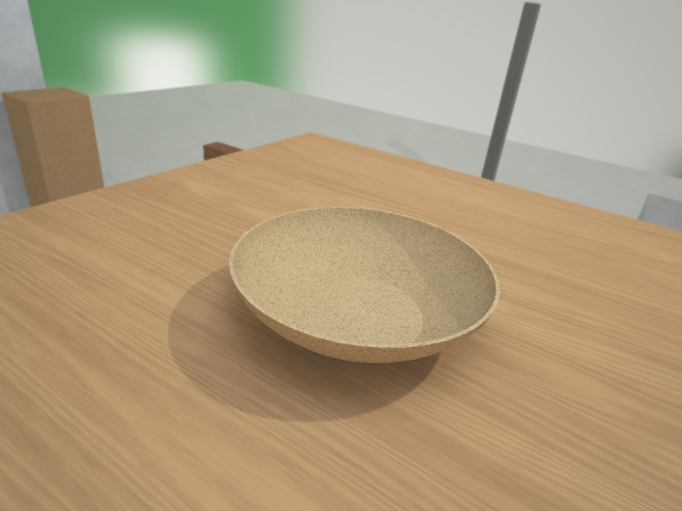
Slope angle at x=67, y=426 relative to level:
0°
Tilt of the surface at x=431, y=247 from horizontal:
53°
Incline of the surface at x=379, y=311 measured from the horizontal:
0°
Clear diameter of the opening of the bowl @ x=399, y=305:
164 mm
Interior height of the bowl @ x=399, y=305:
40 mm
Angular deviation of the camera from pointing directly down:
61°
